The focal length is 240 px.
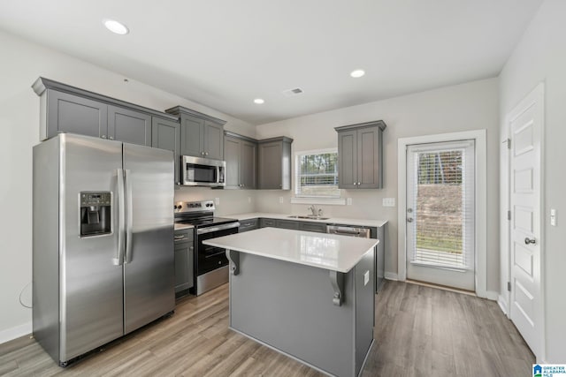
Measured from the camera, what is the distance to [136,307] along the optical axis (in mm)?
2348

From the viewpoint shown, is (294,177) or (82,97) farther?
(294,177)

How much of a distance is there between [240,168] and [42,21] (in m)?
3.04

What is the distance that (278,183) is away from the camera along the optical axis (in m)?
4.76

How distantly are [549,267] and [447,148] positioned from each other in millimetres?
2124

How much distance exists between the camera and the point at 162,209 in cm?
256

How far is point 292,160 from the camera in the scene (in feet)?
16.2

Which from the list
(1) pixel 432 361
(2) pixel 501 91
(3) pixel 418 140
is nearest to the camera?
(1) pixel 432 361

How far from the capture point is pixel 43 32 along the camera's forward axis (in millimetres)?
2277

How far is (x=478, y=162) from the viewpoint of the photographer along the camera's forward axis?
3.22 m

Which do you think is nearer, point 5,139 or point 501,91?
point 5,139

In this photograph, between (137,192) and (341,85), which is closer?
(137,192)

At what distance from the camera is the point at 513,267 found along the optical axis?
8.36ft

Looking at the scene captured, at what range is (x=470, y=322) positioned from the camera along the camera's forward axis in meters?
2.56

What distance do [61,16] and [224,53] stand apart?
1376 millimetres

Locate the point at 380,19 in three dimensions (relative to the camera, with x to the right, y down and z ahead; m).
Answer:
(0.84, -1.46, 2.09)

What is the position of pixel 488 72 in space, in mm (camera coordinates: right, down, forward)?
(2583, -1456, 3035)

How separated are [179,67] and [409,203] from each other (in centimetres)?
371

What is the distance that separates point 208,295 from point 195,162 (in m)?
1.88

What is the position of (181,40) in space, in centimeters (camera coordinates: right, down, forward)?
(-100, -146, 238)

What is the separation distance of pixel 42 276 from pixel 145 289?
0.84 meters

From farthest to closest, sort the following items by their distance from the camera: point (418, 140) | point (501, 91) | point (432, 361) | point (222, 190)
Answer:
point (222, 190), point (418, 140), point (501, 91), point (432, 361)

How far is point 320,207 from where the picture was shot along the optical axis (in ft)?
14.9
